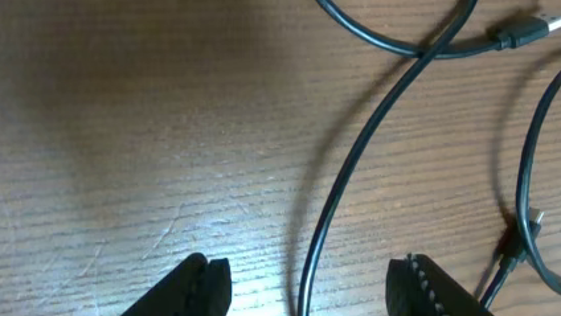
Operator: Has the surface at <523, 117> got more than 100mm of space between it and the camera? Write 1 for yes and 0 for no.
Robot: 1
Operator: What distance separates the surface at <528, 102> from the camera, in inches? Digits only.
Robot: 8.0
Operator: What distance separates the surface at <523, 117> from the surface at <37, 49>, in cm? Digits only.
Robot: 21.0
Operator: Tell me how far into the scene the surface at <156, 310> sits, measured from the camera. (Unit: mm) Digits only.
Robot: 72
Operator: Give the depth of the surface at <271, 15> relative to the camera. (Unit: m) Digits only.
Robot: 0.166
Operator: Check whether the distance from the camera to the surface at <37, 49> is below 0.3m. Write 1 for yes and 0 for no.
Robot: 1
